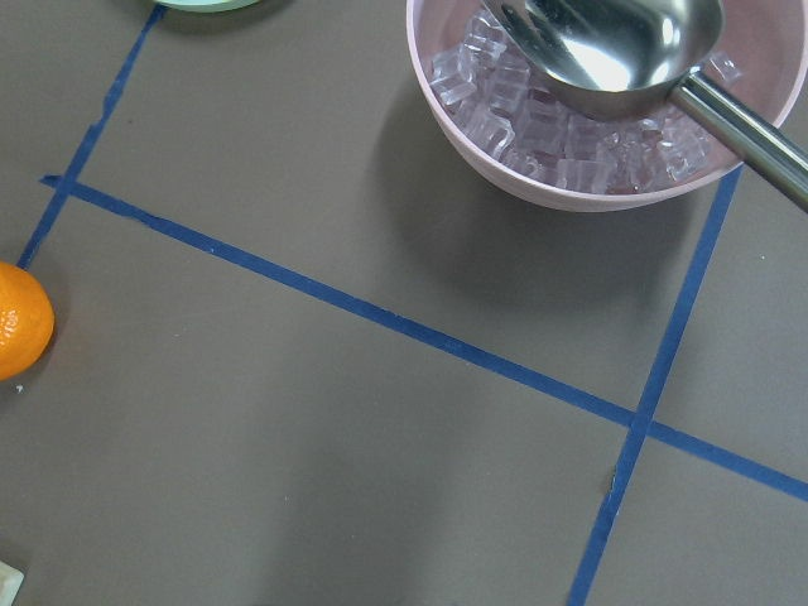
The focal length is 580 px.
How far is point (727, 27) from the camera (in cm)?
33.4
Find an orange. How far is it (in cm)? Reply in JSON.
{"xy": [27, 312], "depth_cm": 34.5}
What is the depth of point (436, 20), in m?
0.329
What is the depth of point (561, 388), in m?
0.352
